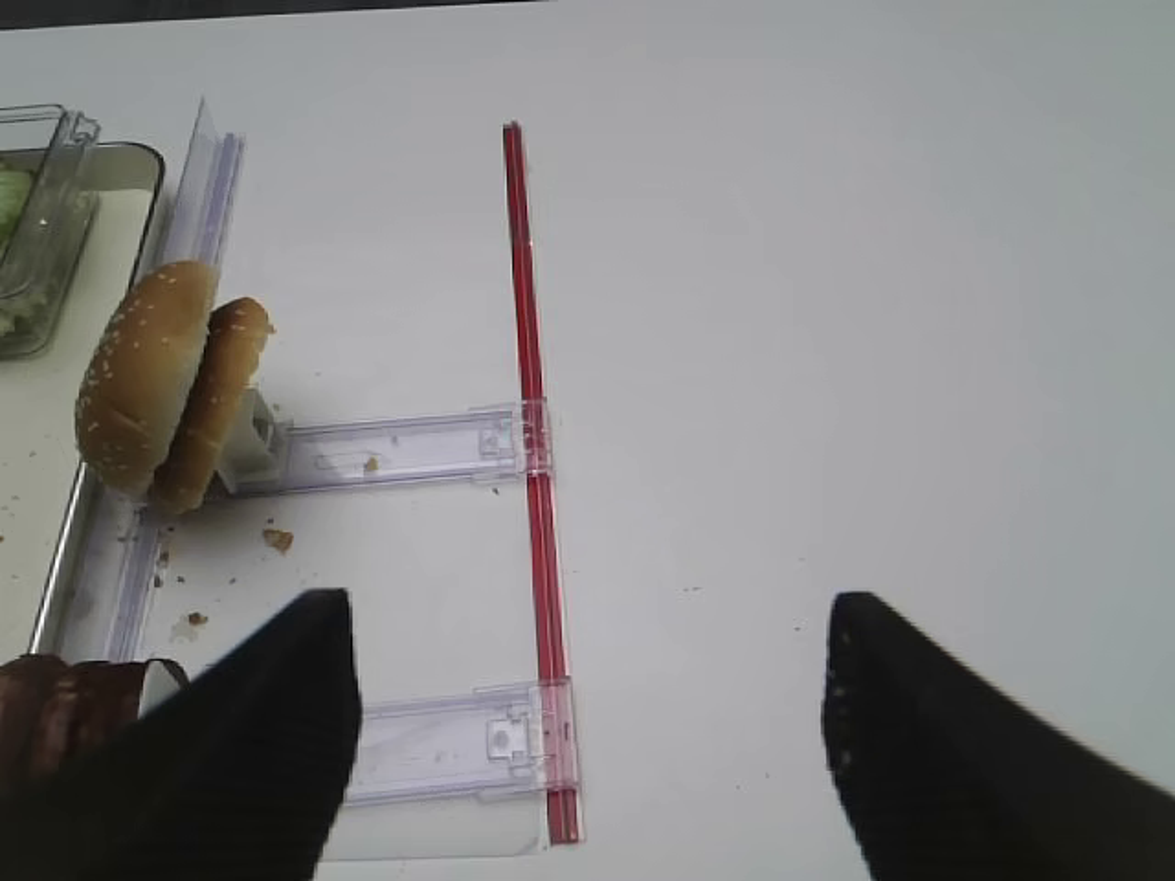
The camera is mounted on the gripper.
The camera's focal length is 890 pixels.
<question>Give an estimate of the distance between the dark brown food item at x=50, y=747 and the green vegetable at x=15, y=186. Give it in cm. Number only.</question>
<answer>30.3</answer>
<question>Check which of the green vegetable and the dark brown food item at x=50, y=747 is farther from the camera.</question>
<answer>green vegetable</answer>
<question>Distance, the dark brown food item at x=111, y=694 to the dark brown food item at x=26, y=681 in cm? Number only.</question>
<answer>2.6</answer>
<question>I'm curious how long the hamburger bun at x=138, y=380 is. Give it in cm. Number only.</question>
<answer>8.4</answer>
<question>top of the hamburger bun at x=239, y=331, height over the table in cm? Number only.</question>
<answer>8.3</answer>
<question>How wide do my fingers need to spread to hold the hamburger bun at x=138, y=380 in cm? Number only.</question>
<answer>3.7</answer>
